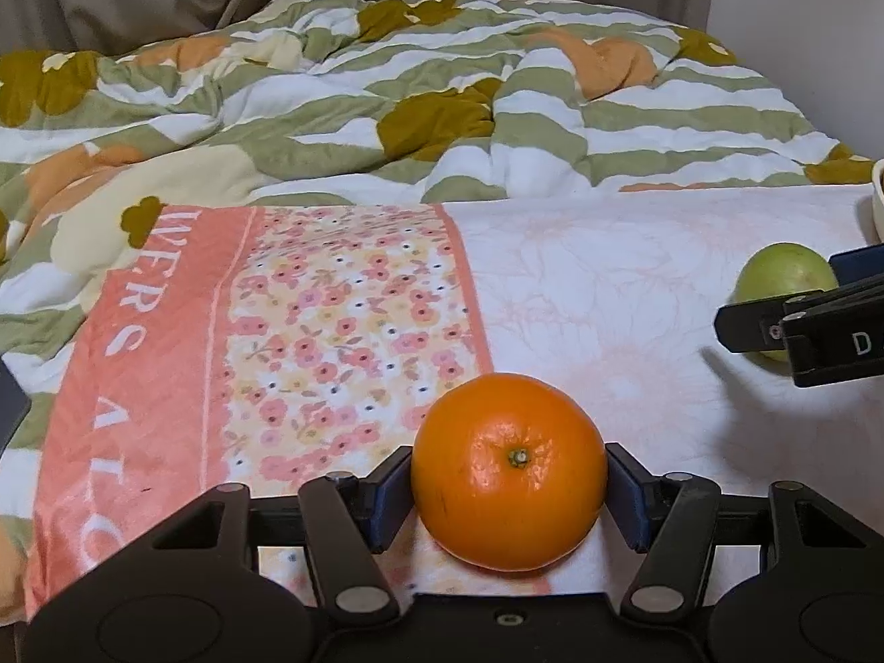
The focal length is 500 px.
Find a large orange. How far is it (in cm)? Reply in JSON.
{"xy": [508, 473], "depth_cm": 12.2}
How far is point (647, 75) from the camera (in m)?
0.762
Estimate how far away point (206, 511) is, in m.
0.085
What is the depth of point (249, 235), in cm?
24.2
